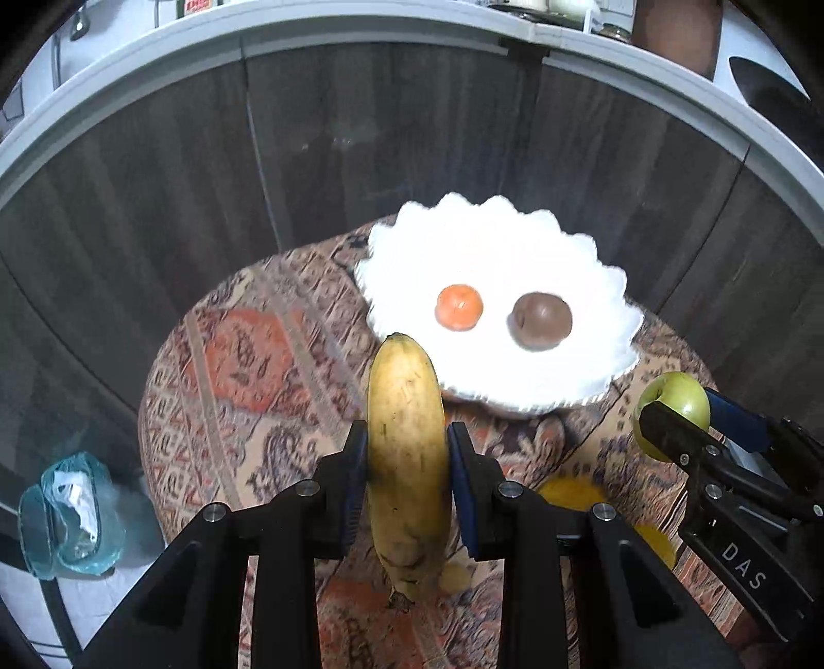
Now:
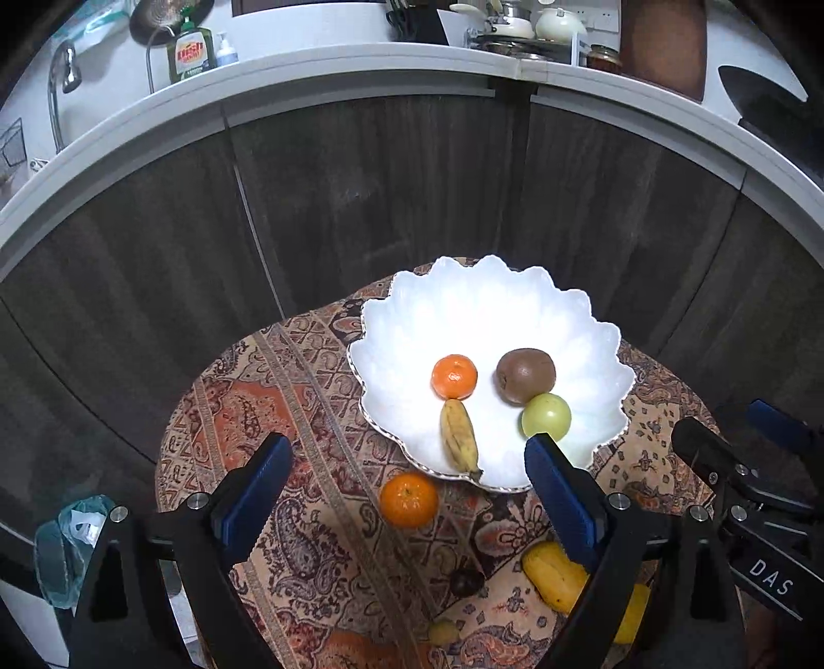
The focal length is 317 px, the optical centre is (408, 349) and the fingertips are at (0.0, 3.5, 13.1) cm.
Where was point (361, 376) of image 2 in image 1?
[370, 293]
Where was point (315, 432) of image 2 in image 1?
[315, 357]
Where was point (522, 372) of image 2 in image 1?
[541, 315]
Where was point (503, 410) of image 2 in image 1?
[511, 345]
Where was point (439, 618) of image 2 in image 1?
[449, 562]
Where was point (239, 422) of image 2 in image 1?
[232, 350]
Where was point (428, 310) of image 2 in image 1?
[435, 241]
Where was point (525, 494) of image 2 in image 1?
[536, 426]
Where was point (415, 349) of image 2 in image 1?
[421, 277]
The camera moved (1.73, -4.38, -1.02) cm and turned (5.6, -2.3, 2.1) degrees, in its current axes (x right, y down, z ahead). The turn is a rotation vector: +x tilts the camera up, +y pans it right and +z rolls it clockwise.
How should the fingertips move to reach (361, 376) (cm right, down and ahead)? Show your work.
Match in image 1: (370, 293)
Lens distortion: small
With the camera's turn undone = (370, 293) rotated by (-5.6, 2.3, -2.1) degrees = (382, 326)
Shift in y = 326 - 376 = -50 px
Pixels from centre = 326 - 349 = -23 px
Depth = (focal length * move down - pixels from centre * move ahead) / shift = (317 * (-4.38) - (-23) * (-1.02)) / (-50) = (-1388.46 - 23.46) / (-50) = -1411.92 / (-50) = 28.2 cm
Right of the camera = (x - centre x) * depth / focal length = (361 - 408) * 28.2 / 317 = -4.2 cm
Down from the camera = (y - centre y) * depth / focal length = (376 - 349) * 28.2 / 317 = 2.4 cm
Offset = (right, down, depth) - fingertips = (-4.2, 2.4, 28.2) - (0.0, 3.5, 13.1) = (-4.2, -1.1, 15.1) cm
Would the fingertips close on that exact spot? no
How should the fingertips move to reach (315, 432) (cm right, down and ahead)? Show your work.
Match in image 1: (315, 357)
Lens distortion: too large to triangulate
Depth by eye ~ 30.4 cm
Right of the camera ~ -9.3 cm
Down from the camera ~ 8.4 cm
Offset = (right, down, depth) - fingertips = (-9.3, 8.4, 30.4) - (0.0, 3.5, 13.1) = (-9.3, 4.9, 17.3) cm
Would the fingertips close on that exact spot? no
